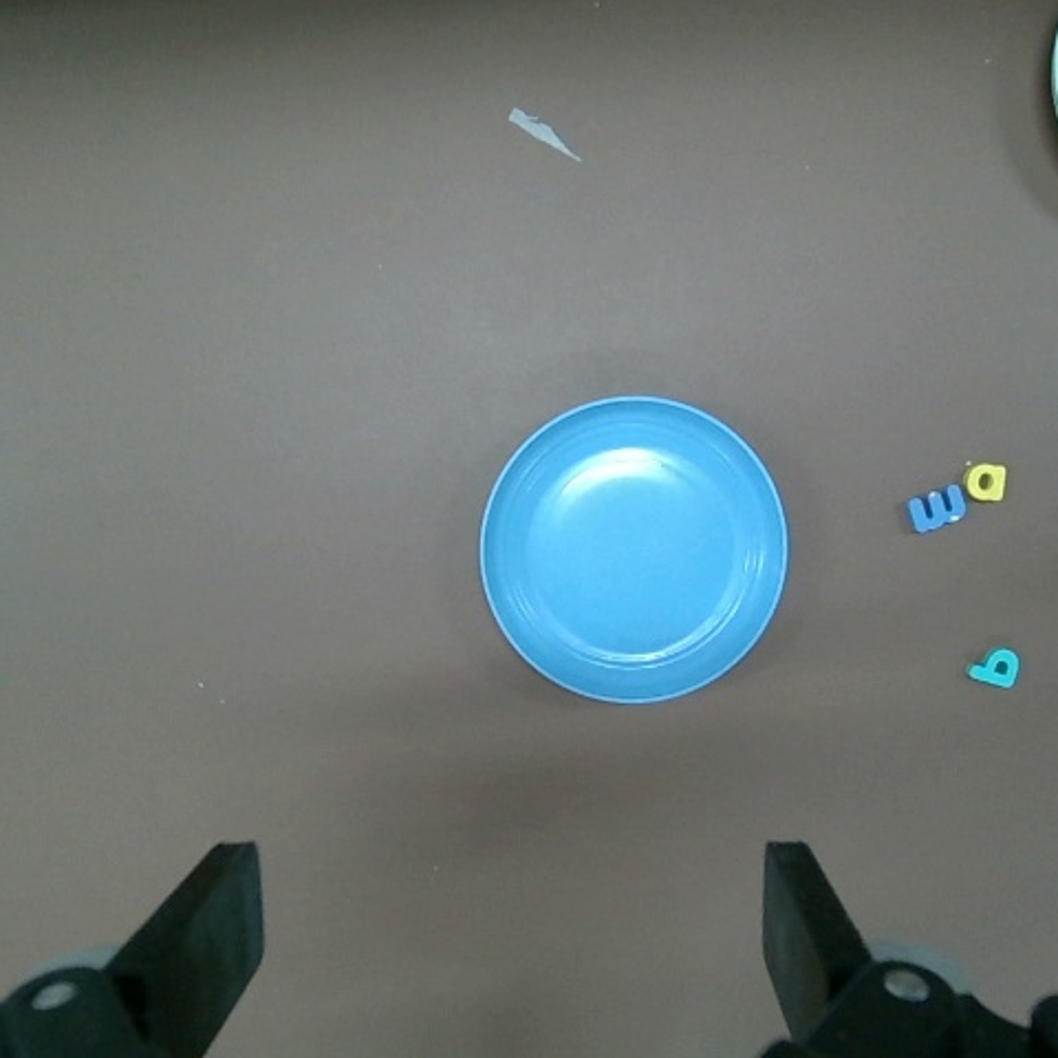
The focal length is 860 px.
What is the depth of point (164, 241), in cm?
55.3
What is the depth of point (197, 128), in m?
0.549
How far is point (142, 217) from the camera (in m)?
0.552
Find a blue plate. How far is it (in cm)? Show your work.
Pixel: (633, 545)
Edge pixels: (633, 397), (633, 702)
Apparent span = 702 - 397 = 305 px
Actual span ~ 19.8 cm
Distance from the camera = focal length * actual span / apparent span = 860 * 19.8 / 305 = 55.8 cm
